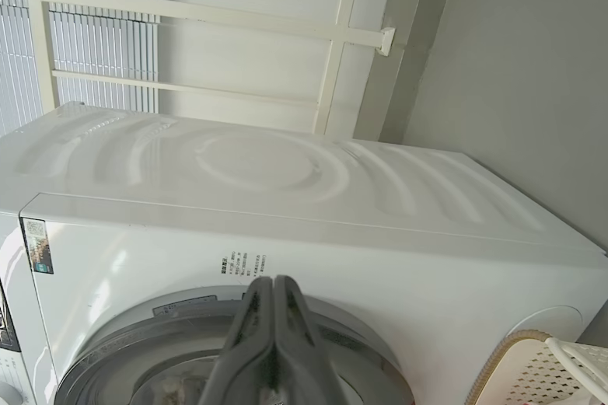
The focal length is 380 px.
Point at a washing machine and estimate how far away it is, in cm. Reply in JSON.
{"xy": [104, 225], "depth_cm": 38.8}
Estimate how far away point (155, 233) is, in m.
0.392
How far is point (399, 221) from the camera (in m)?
0.454
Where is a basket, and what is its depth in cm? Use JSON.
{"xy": [539, 367], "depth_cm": 47.0}
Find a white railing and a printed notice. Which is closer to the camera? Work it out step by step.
White railing: at (336, 33), depth ≈ 103.8 cm
Printed notice: at (242, 263), depth ≈ 41.1 cm
Comparison: 41.1 < 103.8
Closer: printed notice
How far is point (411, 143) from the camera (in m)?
1.023
